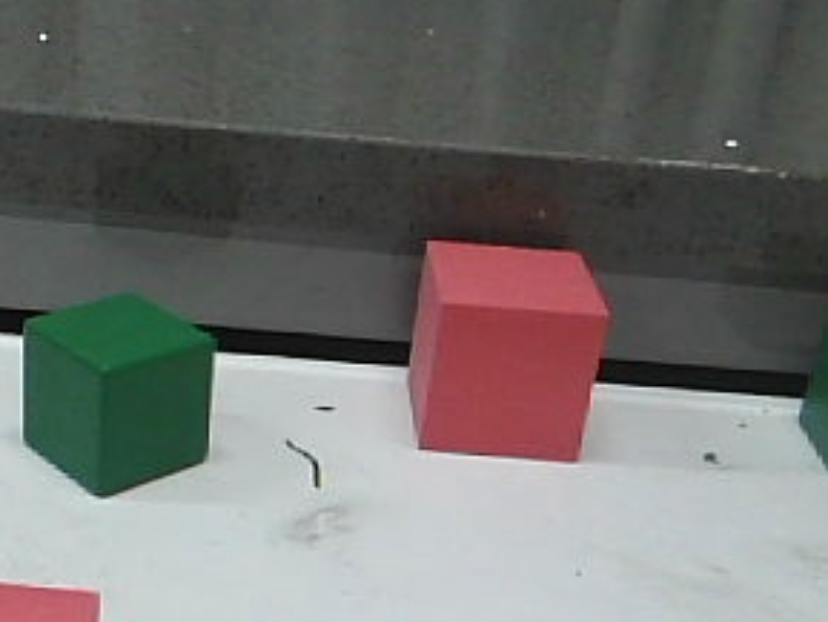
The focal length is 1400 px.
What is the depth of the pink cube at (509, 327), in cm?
54.3
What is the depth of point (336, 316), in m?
0.580
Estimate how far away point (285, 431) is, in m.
0.525
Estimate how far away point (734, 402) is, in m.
0.575
